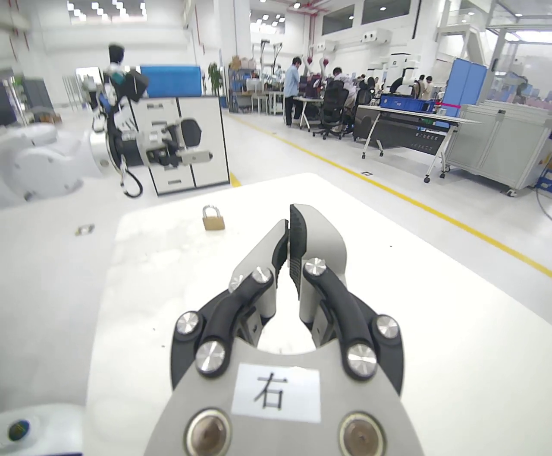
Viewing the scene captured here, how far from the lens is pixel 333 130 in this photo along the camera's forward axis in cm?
381.4

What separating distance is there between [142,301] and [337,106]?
3.82m

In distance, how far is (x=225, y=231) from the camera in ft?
1.56

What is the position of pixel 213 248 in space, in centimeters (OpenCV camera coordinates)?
(-12.1, 7.4, 42.7)

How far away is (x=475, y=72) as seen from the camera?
3676mm

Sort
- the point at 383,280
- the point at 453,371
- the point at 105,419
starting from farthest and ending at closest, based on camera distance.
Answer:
1. the point at 383,280
2. the point at 453,371
3. the point at 105,419

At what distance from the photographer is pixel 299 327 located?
0.28m

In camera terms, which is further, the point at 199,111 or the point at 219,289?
the point at 199,111

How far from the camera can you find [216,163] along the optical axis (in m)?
2.11

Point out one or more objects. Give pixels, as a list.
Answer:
- silver shackle [211,207]

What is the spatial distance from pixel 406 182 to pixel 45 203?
382.3cm

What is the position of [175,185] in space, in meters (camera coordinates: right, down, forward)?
(-0.943, -0.267, 2.022)

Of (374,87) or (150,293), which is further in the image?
(374,87)

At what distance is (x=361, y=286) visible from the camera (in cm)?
33.0

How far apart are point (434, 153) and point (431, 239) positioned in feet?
4.12

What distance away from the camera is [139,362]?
0.808 ft

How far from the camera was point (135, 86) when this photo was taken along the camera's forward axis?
11.49 inches

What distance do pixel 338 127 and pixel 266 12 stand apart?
4.04 m
